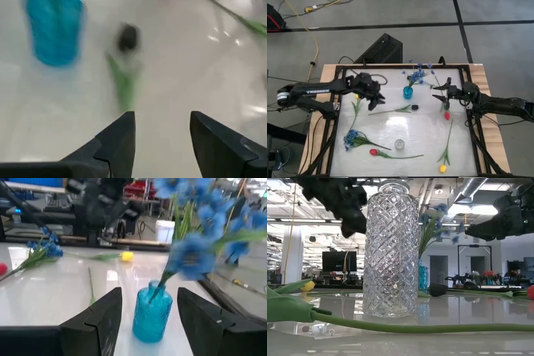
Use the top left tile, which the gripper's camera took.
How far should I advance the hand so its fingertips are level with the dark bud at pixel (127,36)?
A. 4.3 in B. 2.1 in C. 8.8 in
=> C.
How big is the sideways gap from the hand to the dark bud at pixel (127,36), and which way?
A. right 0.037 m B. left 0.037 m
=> B.
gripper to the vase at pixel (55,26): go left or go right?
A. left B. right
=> A.
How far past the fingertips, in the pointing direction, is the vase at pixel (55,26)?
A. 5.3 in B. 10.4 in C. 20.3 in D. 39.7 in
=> A.
